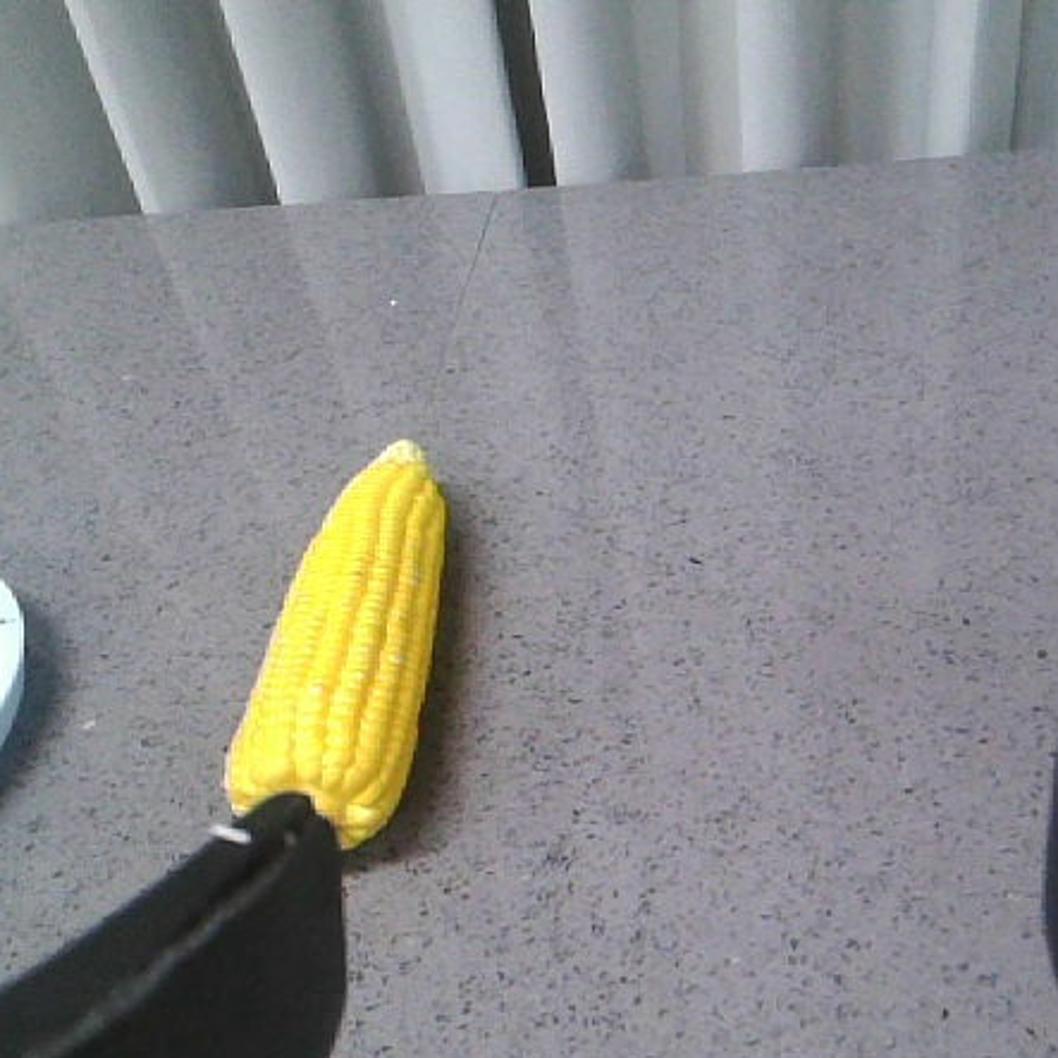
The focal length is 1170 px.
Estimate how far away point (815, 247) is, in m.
0.628
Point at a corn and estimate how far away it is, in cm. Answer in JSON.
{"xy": [333, 715], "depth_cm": 32.7}
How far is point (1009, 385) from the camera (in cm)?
50.9
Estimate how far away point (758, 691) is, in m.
0.383
